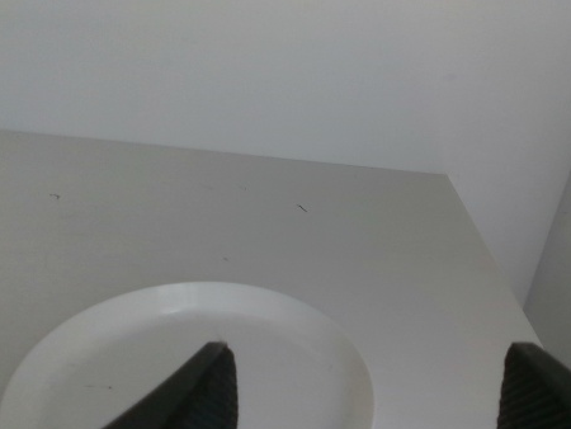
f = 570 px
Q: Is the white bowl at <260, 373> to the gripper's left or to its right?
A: left
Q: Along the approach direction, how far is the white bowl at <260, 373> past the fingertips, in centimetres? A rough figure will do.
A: 19 cm
